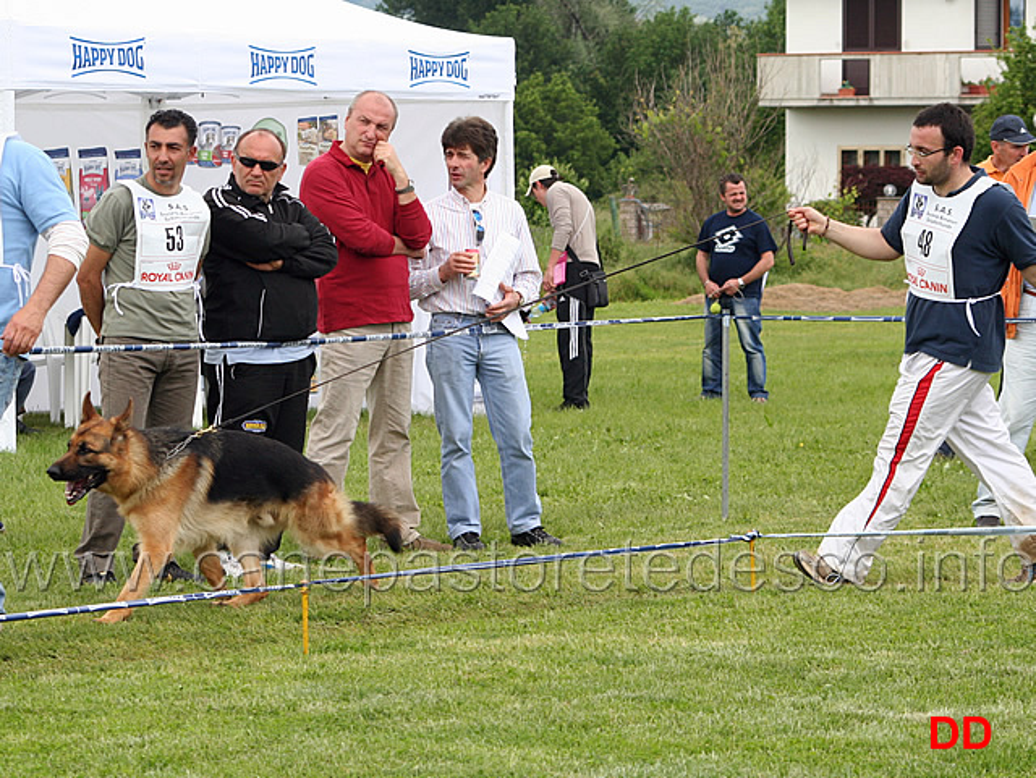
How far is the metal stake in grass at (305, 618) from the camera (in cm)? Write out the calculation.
Edge pixels: (304, 580), (306, 655)
Real span ≈ 27.0 cm
Span in pixels = √((306 − 304)² + (655 − 580)²) = 75 px
Focal length ≈ 2690 px
Distance = focal length × real span ÷ span in pixels = 2690 × 27.0 ÷ 75 = 968.4 cm
